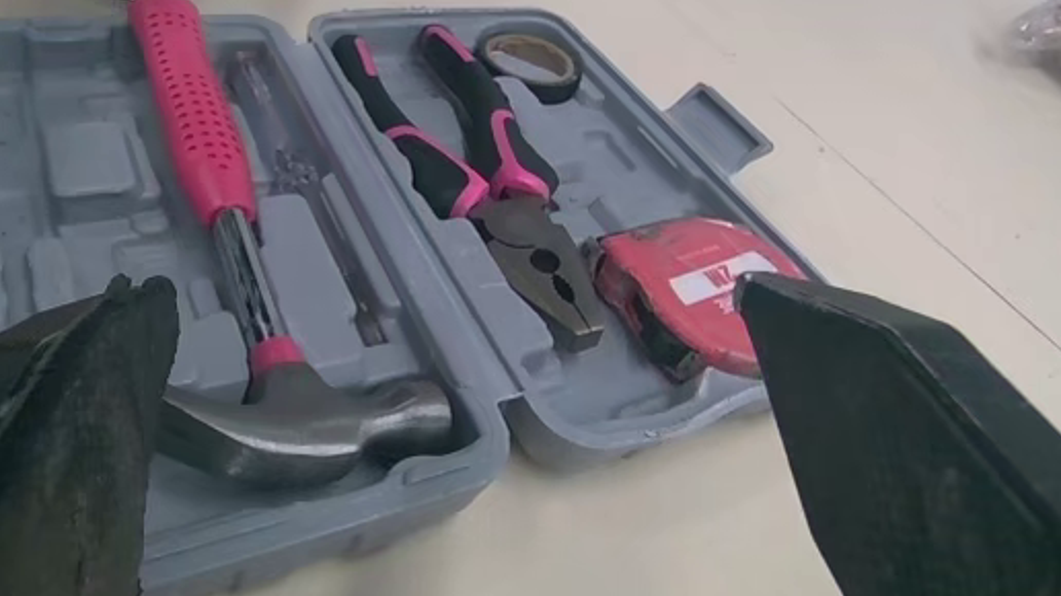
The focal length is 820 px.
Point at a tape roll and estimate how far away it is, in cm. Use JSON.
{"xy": [552, 68], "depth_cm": 33.1}
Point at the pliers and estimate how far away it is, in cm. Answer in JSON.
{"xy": [500, 192], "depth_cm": 25.8}
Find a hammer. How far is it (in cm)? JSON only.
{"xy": [295, 434], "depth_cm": 17.4}
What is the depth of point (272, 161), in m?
0.251
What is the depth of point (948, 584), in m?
0.064
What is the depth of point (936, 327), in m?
0.073
